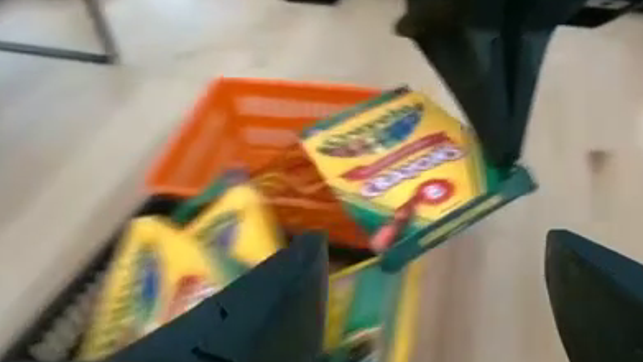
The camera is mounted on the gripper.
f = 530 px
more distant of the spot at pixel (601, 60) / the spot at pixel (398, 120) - the spot at pixel (601, 60)
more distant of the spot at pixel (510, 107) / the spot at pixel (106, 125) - the spot at pixel (106, 125)
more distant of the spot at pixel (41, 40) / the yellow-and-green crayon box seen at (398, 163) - the spot at pixel (41, 40)
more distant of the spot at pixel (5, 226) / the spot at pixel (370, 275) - the spot at pixel (5, 226)
